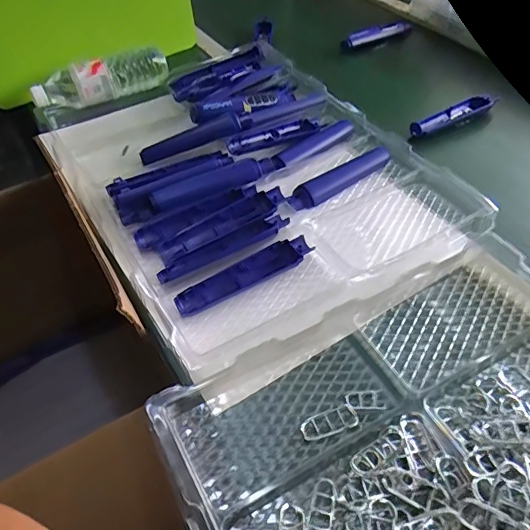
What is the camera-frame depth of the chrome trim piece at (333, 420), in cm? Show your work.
Edges: (301, 434), (356, 412)
Real span parallel to the image plane ≈ 5.3 cm
Span in the image = √((356 - 301)² + (434 - 412)²) = 59 px
Focal length ≈ 480 px
Depth = focal length · real span / span in the image = 480 · 5.3 / 59 = 43.1 cm
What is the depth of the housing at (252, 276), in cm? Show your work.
Edges: (176, 307), (307, 244)
Real span parallel to the image plane ≈ 16.1 cm
Span in the image = √((307 - 176)² + (307 - 244)²) = 145 px
Depth = focal length · real span / span in the image = 480 · 16.1 / 145 = 53.3 cm
